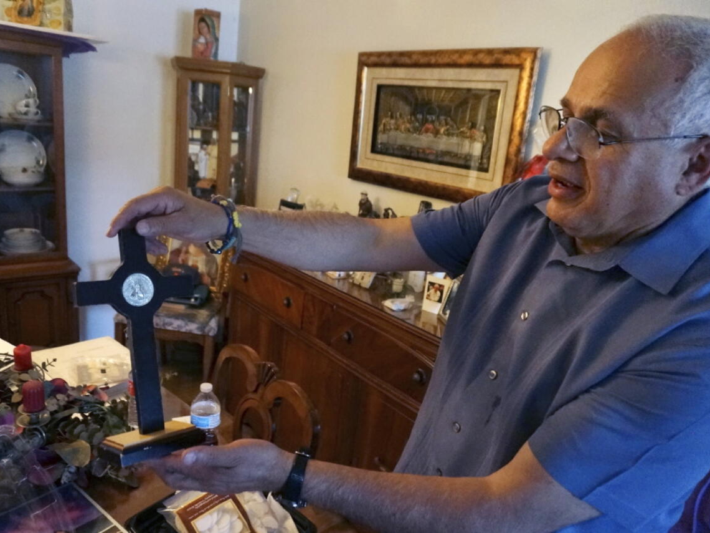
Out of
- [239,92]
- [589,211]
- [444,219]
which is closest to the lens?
[589,211]

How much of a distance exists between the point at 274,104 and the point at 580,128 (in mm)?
2589

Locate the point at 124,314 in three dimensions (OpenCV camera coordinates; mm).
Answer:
(-353, 73, 803)

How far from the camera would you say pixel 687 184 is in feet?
2.64

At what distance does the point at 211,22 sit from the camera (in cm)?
306

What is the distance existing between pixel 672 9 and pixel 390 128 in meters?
1.17

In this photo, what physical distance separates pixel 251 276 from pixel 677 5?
1.96 meters

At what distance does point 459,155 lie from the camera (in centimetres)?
213

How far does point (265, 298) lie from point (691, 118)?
2.01 meters

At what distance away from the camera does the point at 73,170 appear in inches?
120

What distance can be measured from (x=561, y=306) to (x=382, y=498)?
1.40 feet

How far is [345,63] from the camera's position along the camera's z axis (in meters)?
2.67

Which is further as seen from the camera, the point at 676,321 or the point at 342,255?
the point at 342,255

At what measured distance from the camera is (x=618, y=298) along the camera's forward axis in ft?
2.61

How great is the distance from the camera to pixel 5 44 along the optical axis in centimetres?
241

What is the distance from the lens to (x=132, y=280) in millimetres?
812

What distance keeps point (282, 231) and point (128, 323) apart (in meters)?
0.39

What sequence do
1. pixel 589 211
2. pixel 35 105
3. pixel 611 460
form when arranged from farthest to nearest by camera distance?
pixel 35 105, pixel 589 211, pixel 611 460

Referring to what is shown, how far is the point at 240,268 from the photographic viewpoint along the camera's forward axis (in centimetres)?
265

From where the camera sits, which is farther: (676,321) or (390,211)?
(390,211)

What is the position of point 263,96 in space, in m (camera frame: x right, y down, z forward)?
(-0.56, -1.05, 3.24)

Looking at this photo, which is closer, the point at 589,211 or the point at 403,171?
the point at 589,211

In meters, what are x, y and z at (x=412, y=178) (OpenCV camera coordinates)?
(0.26, -0.39, 2.31)
